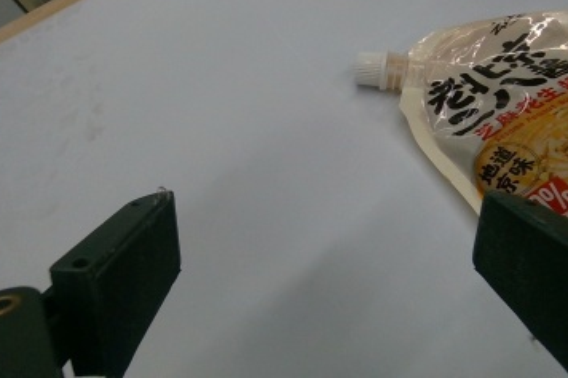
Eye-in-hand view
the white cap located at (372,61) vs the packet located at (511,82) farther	white cap
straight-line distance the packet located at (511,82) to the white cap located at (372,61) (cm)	6.6
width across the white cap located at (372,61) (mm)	15
